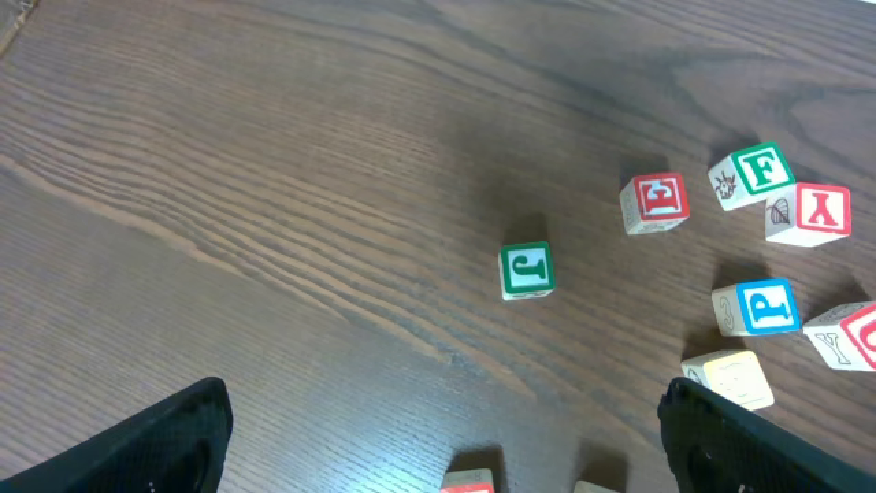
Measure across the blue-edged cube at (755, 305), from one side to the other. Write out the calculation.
Real size ≈ 2.9 cm
Edge pixels: (752, 283), (759, 334)
Apparent size = √((759 - 752)² + (334 - 283)²) = 51 px
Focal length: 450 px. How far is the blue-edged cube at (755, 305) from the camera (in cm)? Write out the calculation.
Distance from the camera = focal length · real size / apparent size = 450 · 2.9 / 51 = 25.6 cm
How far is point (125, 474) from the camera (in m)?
0.069
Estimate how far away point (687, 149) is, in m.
0.308
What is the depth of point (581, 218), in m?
0.304
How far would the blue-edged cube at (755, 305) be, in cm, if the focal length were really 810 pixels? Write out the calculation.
Distance from the camera = focal length · real size / apparent size = 810 · 2.9 / 51 = 46.1 cm
